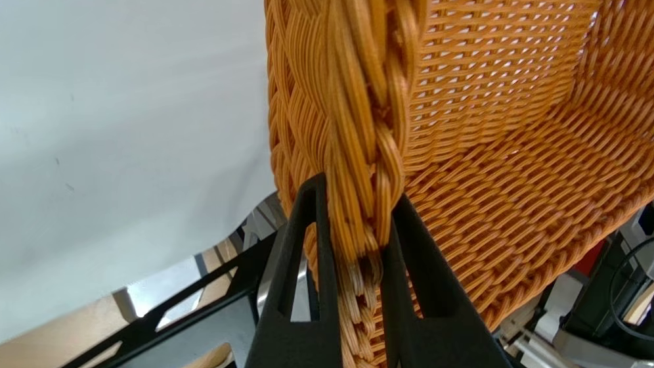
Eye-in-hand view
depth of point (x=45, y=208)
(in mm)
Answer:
It's 221mm away.
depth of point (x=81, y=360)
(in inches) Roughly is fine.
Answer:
I'd say 12in.
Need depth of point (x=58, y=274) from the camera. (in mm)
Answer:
241mm, roughly.
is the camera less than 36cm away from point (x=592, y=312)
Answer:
no
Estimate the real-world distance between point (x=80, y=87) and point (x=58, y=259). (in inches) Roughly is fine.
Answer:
Roughly 4in.
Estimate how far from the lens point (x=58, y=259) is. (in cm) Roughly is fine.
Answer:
Around 24cm.
